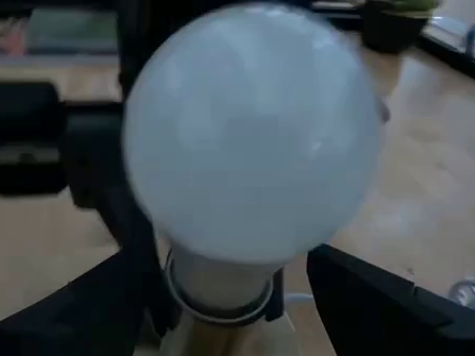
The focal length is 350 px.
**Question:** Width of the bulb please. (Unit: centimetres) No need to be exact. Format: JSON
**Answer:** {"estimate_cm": 5}

